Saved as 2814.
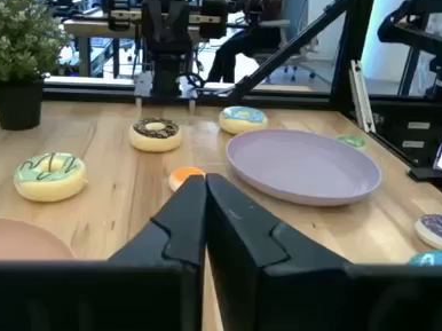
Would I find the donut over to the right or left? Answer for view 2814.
Left.
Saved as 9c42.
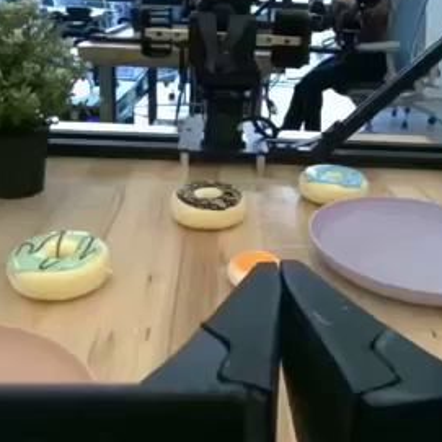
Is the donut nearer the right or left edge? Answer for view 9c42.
Left.
